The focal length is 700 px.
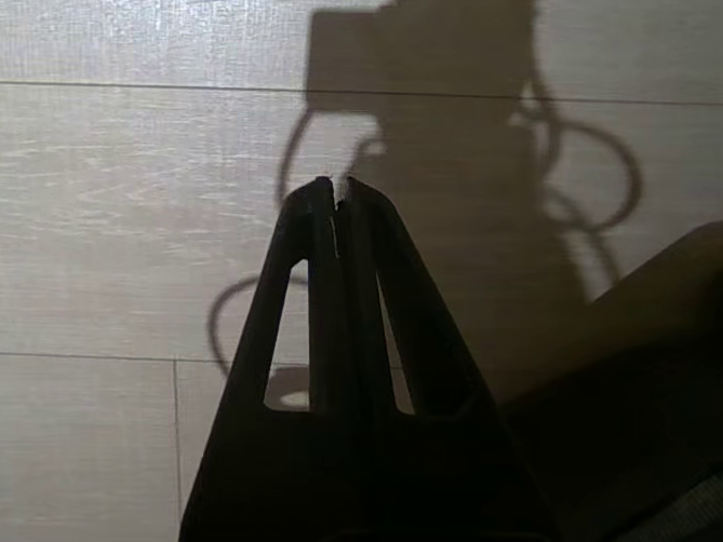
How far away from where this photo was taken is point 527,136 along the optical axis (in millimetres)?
457

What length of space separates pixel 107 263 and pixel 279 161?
14.0cm

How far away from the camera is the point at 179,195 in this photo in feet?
1.48

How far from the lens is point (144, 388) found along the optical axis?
51.3 cm

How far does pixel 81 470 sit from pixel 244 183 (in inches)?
10.88

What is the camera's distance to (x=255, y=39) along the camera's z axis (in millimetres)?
414

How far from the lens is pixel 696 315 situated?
0.53 metres

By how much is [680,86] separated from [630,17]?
0.183ft

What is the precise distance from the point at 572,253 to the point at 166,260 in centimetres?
27.5

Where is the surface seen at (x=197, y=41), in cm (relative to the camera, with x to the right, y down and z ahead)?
(-9.9, -13.9, 41.1)

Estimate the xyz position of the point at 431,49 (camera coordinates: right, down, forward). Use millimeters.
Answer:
(42, -135, 427)

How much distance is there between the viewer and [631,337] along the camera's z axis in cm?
52.8

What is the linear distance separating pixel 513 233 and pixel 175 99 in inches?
9.42

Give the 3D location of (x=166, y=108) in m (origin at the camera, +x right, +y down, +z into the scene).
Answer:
(-0.122, -0.102, 0.426)

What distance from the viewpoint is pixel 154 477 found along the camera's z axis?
1.810 ft

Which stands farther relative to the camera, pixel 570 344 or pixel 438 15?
pixel 570 344

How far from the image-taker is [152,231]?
18.16 inches

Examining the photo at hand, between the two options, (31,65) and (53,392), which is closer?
(31,65)

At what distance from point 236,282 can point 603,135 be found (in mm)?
257

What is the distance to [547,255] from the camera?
495 mm
